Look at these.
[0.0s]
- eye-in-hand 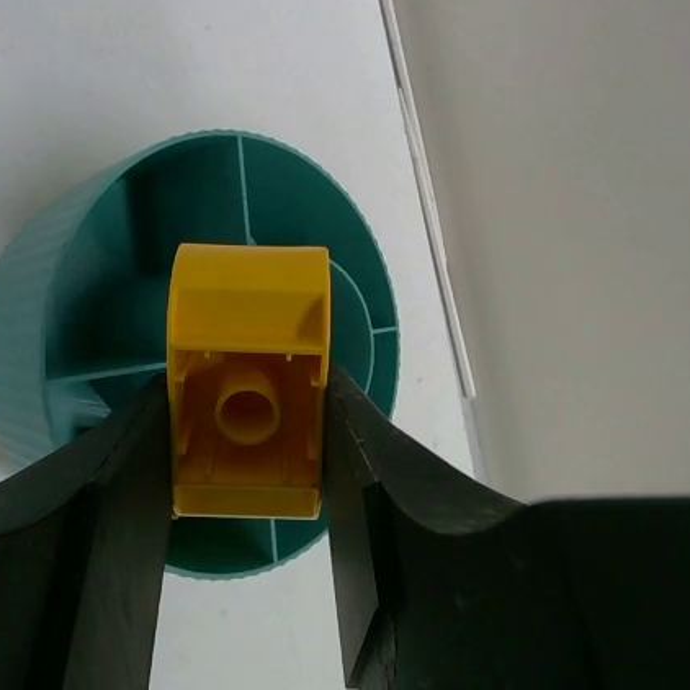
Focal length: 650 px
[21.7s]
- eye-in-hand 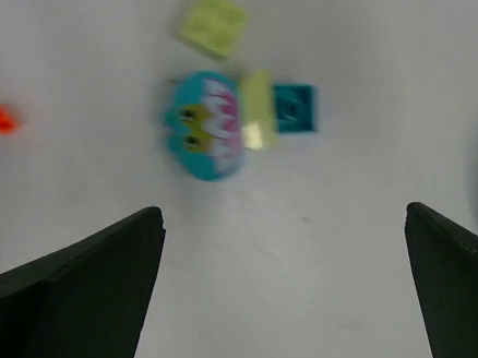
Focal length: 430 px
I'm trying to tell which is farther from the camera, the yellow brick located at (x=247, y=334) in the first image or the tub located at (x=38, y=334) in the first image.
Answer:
The tub is farther.
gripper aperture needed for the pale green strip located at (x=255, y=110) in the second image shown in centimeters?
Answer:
About 1.9 cm, judging by the image.
